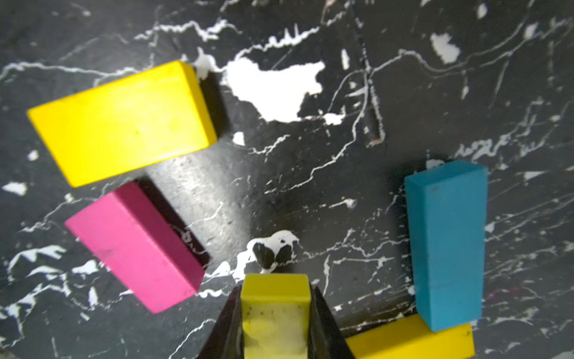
What is the fingertip distance to the flat yellow block seen at (125, 121)?
A) 9 centimeters B) 15 centimeters

A

State the lateral offset of the magenta block seen at (136, 245) with respect to the gripper tips.
A) right: 7 centimeters B) left: 7 centimeters

B

From the wrist cam's point of view, where is the teal-blue block seen at (447, 242) relative to the gripper's aim, horizontally and vertically?
A) right: 8 centimeters / up: 2 centimeters B) left: 8 centimeters / up: 2 centimeters

A

Identify whether the end effector should move up or down in the wrist image to point at the magenta block seen at (136, 245).
A) up B) down

A

